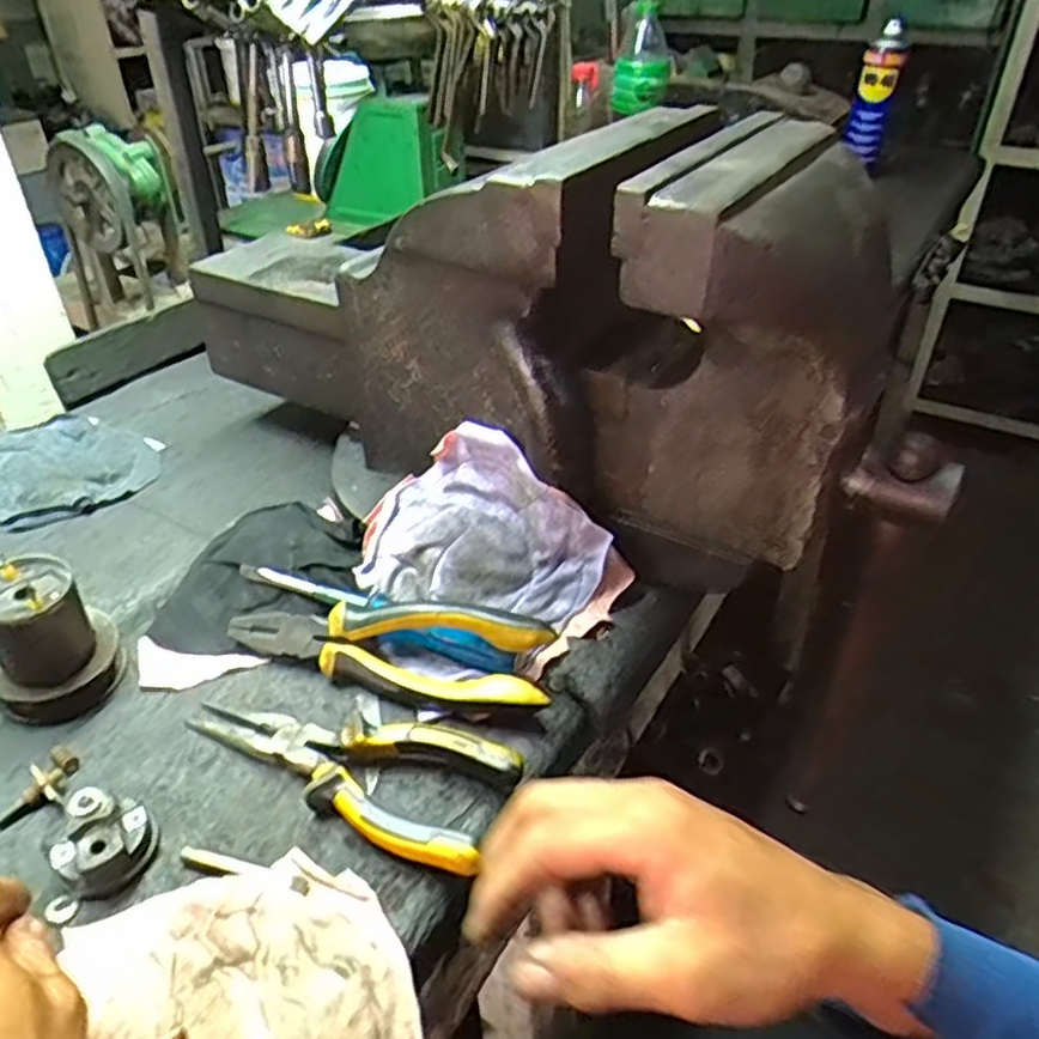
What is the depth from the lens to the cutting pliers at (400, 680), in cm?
47.3
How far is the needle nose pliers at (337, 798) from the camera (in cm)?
42.6
